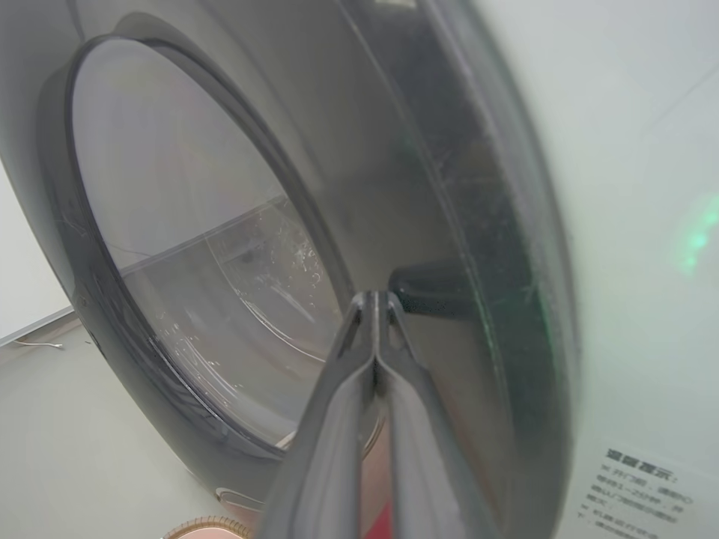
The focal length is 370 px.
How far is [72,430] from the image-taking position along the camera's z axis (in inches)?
26.96

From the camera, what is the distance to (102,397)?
76.0 cm

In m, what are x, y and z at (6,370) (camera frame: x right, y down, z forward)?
(-0.882, 0.250, 0.867)

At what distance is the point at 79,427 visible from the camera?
690 mm

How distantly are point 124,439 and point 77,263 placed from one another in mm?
488

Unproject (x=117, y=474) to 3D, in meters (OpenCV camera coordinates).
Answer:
(-0.412, 0.348, 0.589)

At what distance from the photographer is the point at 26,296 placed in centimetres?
82.1

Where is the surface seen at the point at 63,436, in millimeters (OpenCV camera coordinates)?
(-577, 323, 673)

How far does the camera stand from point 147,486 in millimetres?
566

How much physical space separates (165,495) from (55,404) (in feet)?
1.346

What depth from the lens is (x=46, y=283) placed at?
84.5cm

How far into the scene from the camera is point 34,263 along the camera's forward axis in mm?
814

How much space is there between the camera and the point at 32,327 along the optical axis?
2.784 ft

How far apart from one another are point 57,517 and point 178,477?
186mm

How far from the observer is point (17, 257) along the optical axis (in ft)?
2.589
